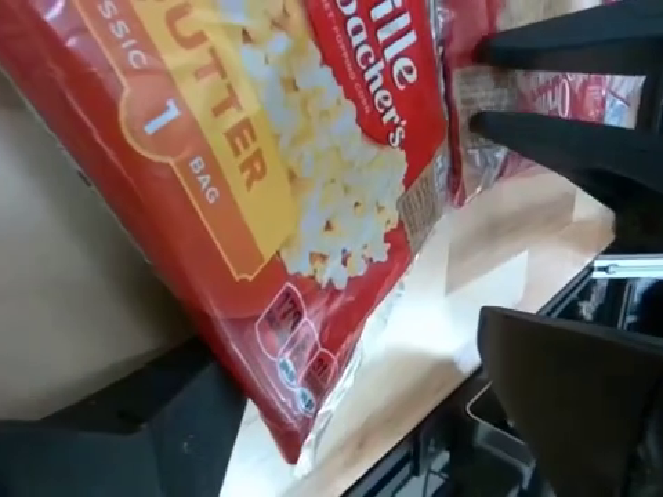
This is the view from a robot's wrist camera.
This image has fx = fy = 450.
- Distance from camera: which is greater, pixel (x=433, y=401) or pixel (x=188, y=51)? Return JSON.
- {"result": "pixel (x=433, y=401)"}
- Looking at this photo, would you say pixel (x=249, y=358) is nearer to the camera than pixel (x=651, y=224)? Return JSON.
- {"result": true}
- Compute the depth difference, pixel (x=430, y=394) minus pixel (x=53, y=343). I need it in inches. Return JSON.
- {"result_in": 4.2}
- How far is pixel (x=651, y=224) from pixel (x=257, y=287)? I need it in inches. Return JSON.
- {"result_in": 5.3}
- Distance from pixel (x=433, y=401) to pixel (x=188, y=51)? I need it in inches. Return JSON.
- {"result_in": 6.3}
